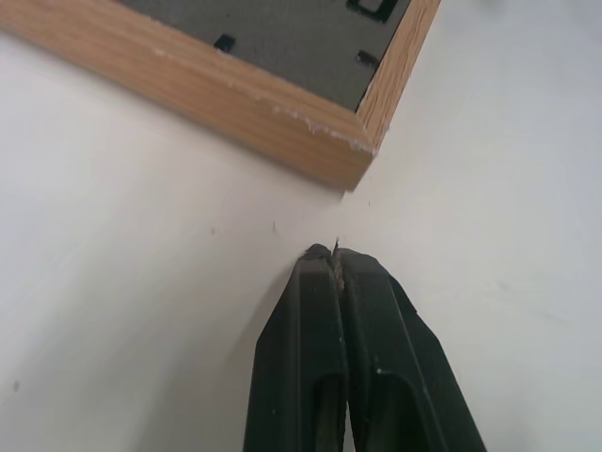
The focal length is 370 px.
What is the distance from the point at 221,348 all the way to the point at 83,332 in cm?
3.3

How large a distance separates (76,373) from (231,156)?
68 millimetres

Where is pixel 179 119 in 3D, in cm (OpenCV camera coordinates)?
(-3.7, -3.3, 11.2)

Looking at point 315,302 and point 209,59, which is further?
point 209,59

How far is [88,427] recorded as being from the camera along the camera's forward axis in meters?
0.081

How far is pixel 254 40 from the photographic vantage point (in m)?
0.097

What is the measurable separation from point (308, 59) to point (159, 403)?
0.301 feet

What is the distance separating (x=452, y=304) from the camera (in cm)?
10.3

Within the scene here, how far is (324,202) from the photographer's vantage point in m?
0.110

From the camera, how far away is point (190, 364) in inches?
3.49

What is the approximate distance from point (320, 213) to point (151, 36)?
0.207ft

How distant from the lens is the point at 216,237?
0.333ft

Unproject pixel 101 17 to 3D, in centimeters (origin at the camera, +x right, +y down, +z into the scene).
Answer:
(-4.9, -5.2, 9.0)

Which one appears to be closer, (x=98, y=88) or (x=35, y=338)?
(x=35, y=338)

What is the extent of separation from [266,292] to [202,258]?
19 mm

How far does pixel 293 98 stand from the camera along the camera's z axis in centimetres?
8.8

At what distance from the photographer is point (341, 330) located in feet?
0.210

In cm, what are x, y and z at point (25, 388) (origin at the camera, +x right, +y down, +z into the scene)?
(-6.2, 3.6, 8.2)

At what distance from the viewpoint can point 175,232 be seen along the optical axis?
0.329ft

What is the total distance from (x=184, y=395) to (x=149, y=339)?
0.053 ft
